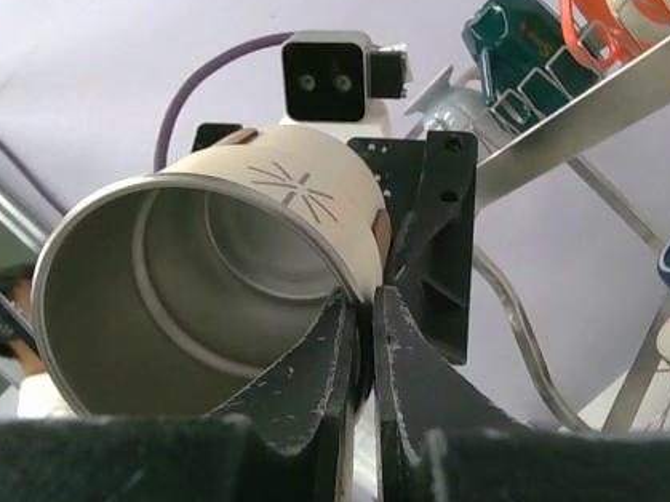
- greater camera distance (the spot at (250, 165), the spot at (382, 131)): spot at (382, 131)
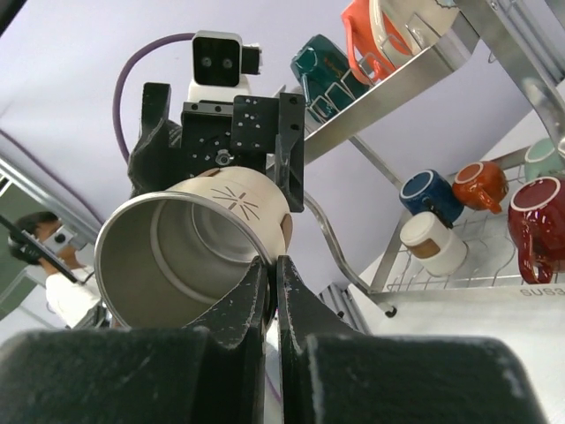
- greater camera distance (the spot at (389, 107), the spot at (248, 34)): spot at (248, 34)
